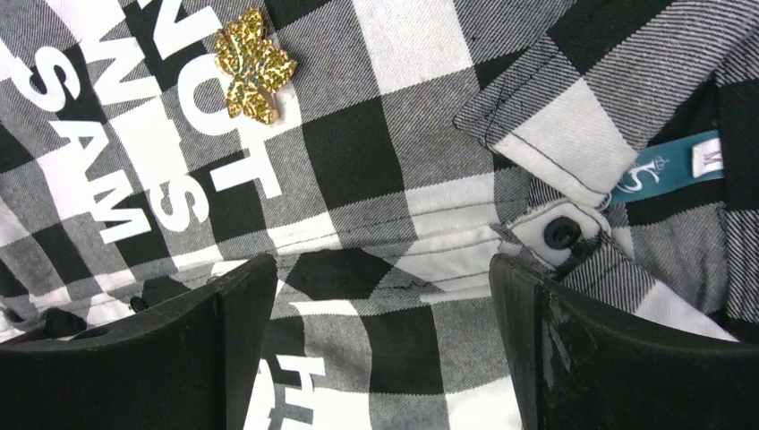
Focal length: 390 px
Q: lateral offset of the fabric at [157, 190] from the end effector's fingertips.
Close to 0.117 m to the left.
Is the black button at [562, 232] right of the gripper or left of it?
Looks like right.
Along the direction of approach, how far does the fabric at [157, 190] lie ahead of the tips?
Approx. 0.056 m.
Straight-line distance, gripper fingertips to the gold brooch at [260, 66]?
The gold brooch at [260, 66] is 0.092 m away.
How far must the arm move sideways so the gripper is aligned with the teal neck label at [681, 163]?
0.093 m to the right, more or less.
